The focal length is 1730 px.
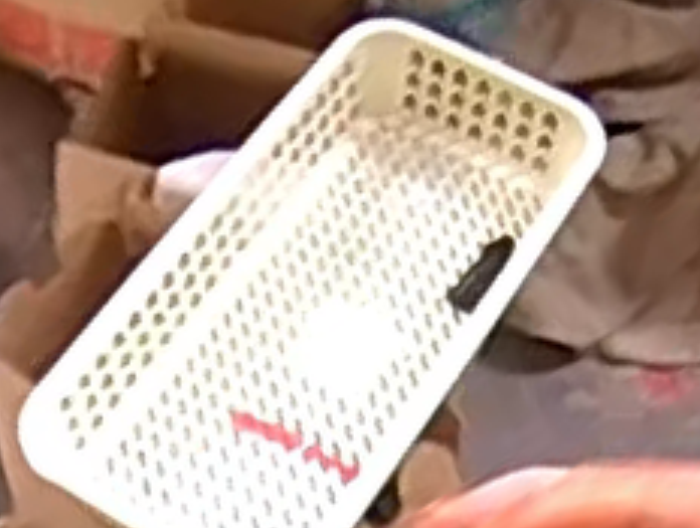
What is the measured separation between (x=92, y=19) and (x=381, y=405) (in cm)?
31.7

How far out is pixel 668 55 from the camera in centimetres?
98.5

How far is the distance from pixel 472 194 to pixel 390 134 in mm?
50

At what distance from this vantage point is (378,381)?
714 mm

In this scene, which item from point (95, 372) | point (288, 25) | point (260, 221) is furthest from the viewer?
point (288, 25)

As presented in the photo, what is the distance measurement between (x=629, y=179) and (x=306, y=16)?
0.209m

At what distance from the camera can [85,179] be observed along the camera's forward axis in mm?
793

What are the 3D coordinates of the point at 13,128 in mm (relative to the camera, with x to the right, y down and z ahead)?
(-208, -84, 1070)

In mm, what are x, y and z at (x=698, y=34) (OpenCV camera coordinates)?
(200, -132, 992)

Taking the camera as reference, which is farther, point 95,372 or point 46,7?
point 46,7

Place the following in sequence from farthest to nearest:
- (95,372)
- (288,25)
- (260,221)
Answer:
(288,25)
(260,221)
(95,372)

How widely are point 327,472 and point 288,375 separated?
47 mm

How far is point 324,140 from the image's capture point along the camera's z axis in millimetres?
776

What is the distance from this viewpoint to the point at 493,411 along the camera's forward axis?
930 millimetres

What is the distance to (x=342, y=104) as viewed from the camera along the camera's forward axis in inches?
30.61

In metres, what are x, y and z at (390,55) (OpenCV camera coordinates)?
(0.018, -0.094, 0.778)

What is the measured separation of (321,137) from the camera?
2.539 feet

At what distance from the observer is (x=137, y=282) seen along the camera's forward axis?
0.701m

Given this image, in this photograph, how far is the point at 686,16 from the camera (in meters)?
0.998

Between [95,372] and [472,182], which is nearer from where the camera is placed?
[95,372]

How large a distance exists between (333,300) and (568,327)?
0.230m

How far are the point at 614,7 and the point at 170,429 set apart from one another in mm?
422

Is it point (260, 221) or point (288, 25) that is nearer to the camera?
point (260, 221)
